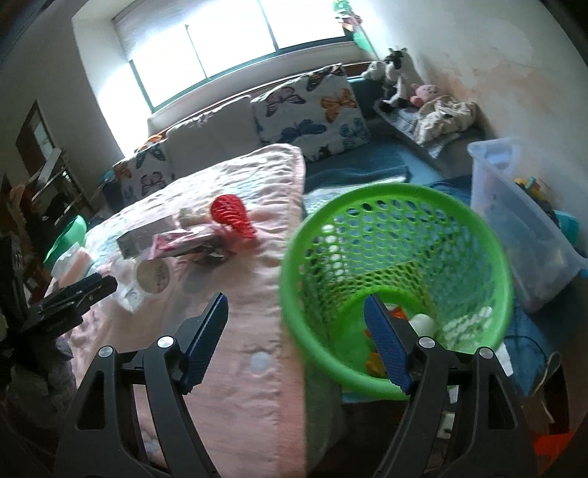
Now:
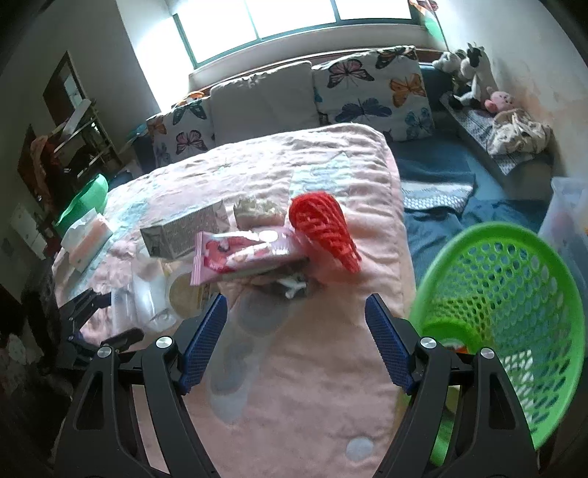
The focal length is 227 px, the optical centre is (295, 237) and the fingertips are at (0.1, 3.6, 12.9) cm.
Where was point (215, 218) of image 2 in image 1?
[167, 226]
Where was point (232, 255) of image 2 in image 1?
[173, 241]
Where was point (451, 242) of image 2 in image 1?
[323, 206]
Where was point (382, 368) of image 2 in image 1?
[270, 297]
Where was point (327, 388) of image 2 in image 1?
[233, 317]
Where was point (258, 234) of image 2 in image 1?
[193, 229]
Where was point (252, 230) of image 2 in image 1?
[189, 227]
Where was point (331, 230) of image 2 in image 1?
[231, 213]
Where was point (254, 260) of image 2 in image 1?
[186, 241]
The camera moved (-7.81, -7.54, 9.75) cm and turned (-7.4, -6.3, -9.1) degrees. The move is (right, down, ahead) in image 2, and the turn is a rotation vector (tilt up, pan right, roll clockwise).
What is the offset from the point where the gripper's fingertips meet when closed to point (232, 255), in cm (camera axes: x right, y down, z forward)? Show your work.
In image 1: (173, 241)
Lens distortion: noticeable, but triangulation still works here
Without the rotation = (173, 241) rotated by (7.4, 6.3, 9.1) degrees = (205, 195)
Shift in y = 195 − 255 = -60 px
Pixels from centre = 195 − 237 = -42 px
Depth = (focal length × move down − pixels from centre × move ahead) ÷ shift = (227 × (-7.54) − (-42) × 9.75) ÷ (-60) = (-1711.58 − (-409.5)) ÷ (-60) = -1302.08 ÷ (-60) = 21.7 cm
Right of the camera ≈ -6.2 cm
Down from the camera ≈ 1.8 cm
From the fingertips = (right, down, depth) − fingertips = (-6.2, 1.8, 21.7) − (0.1, 3.6, 12.9) = (-6.3, -1.8, 8.8) cm
Between the fingers? no
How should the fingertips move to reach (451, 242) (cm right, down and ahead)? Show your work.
In image 1: (323, 206)
Lens distortion: too large to triangulate
Estimated depth ≈ 18.4 cm
Right of the camera ≈ 15.3 cm
Down from the camera ≈ 0.5 cm
From the fingertips = (right, down, depth) − fingertips = (15.3, 0.5, 18.4) − (0.1, 3.6, 12.9) = (15.2, -3.1, 5.5) cm
Between the fingers? no
